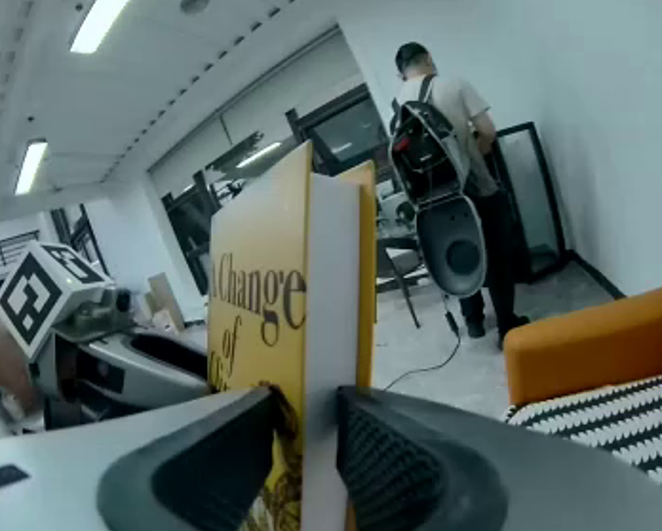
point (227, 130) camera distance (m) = 2.64
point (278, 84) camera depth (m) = 2.27
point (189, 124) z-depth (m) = 2.57
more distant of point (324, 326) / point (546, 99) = point (546, 99)
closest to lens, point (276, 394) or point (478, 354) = point (276, 394)
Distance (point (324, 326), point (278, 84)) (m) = 2.77
